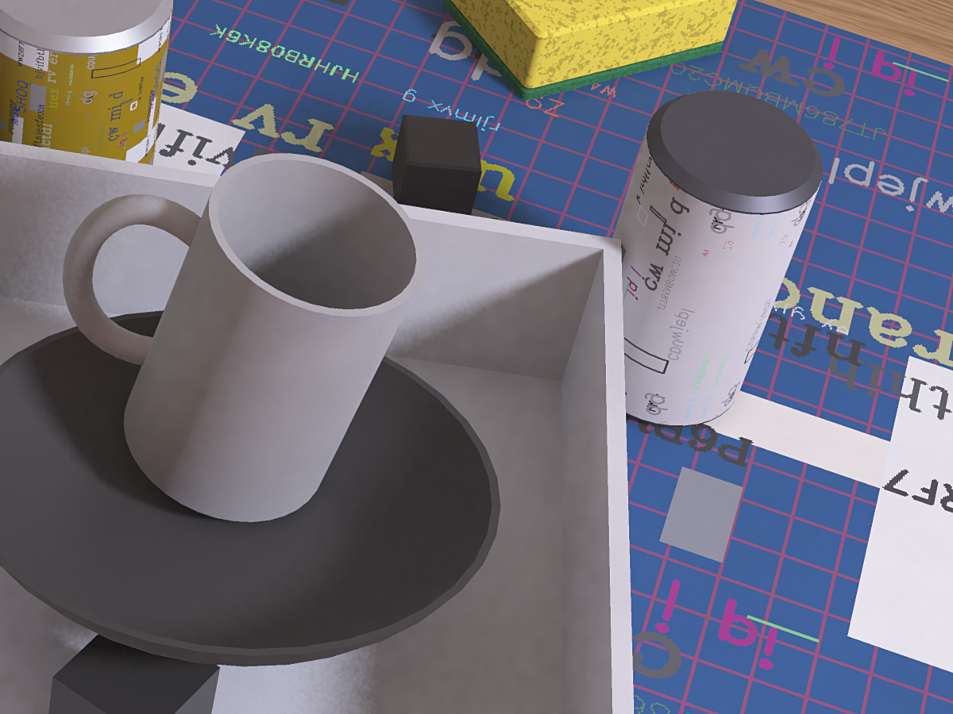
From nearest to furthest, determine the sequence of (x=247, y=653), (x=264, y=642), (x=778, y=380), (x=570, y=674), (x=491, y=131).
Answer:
(x=247, y=653)
(x=264, y=642)
(x=570, y=674)
(x=778, y=380)
(x=491, y=131)

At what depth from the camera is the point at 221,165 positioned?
3.260 feet

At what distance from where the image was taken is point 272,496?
2.635ft

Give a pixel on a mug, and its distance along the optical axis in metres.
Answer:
(248, 347), 0.753 metres

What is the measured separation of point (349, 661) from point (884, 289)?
320mm

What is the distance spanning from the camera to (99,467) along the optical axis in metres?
0.825

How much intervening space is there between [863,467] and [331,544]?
0.783 ft

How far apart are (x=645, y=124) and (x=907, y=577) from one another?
26.1cm

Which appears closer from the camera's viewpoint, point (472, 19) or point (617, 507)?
point (617, 507)

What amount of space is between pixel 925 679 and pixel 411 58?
0.370m

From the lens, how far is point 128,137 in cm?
90.4

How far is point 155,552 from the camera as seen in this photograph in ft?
2.611

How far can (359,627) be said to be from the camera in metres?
0.770

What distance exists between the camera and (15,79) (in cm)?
87.4

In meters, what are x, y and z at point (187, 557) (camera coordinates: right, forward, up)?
(-0.096, 0.797, -0.066)

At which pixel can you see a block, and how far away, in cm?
(437, 164), 97.2 cm

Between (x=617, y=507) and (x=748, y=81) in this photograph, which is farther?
(x=748, y=81)

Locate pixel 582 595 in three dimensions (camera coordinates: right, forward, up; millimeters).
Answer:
(36, 823, -82)

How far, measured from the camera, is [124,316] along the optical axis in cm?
84.8
